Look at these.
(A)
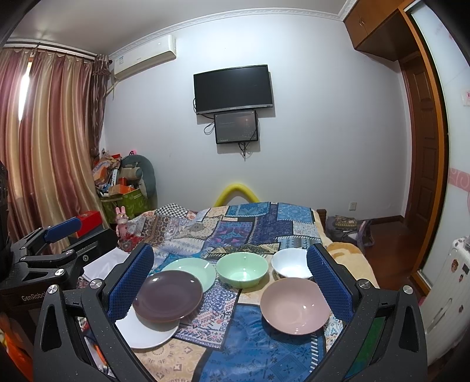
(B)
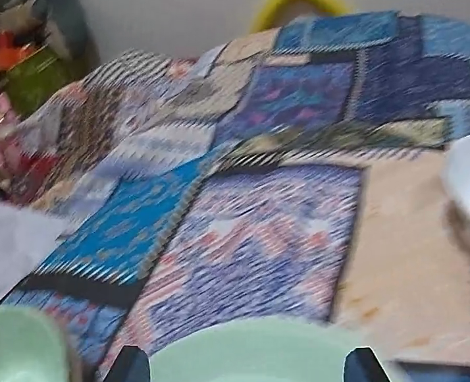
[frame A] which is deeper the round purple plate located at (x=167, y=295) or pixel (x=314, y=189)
pixel (x=314, y=189)
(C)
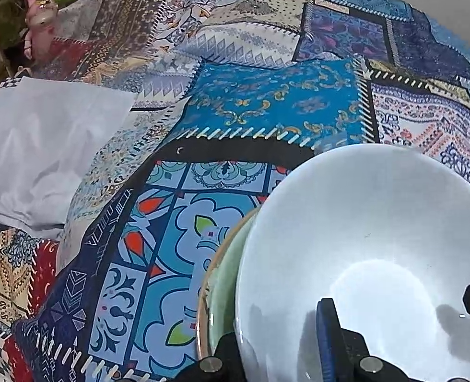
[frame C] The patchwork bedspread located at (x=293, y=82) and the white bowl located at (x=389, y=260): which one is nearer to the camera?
the white bowl
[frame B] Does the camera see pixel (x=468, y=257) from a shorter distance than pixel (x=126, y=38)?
yes
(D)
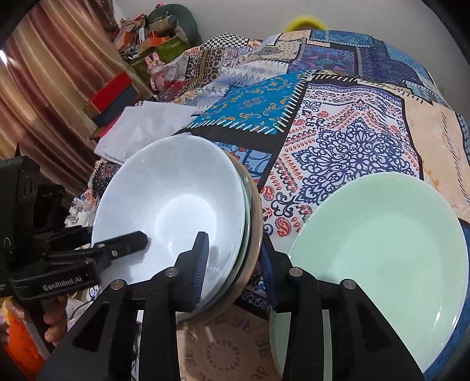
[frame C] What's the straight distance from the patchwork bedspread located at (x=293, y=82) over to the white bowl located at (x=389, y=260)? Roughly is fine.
0.2 meters
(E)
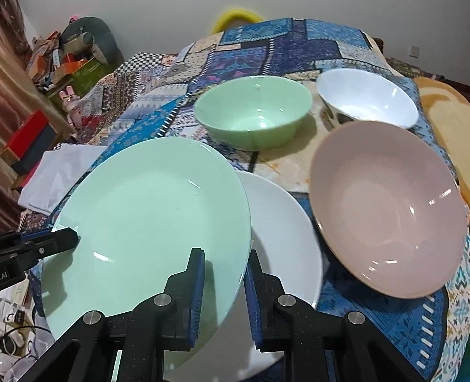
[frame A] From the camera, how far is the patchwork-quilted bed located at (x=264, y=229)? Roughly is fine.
0.8 meters
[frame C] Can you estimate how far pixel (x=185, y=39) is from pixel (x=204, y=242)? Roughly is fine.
0.4 meters
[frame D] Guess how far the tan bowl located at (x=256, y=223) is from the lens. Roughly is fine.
0.1 meters
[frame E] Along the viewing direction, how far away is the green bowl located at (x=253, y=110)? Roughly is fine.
0.3 meters
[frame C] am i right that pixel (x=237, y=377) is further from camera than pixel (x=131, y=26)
no
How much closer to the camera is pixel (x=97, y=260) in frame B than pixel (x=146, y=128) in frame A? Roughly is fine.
1.4 meters
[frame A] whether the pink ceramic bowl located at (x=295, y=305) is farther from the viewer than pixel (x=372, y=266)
no
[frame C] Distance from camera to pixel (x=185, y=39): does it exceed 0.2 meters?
yes
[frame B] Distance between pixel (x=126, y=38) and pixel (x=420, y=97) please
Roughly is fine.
1.4 meters
